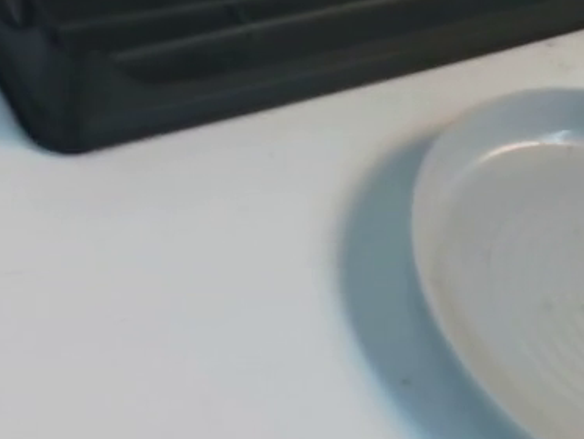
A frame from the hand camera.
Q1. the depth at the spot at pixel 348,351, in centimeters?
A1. 32.8

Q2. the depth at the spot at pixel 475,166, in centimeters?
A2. 39.2

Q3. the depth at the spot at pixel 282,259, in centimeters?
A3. 35.4

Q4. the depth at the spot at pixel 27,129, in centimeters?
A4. 38.1

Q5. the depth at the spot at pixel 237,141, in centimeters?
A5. 38.9

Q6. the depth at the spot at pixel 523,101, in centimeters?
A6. 40.0

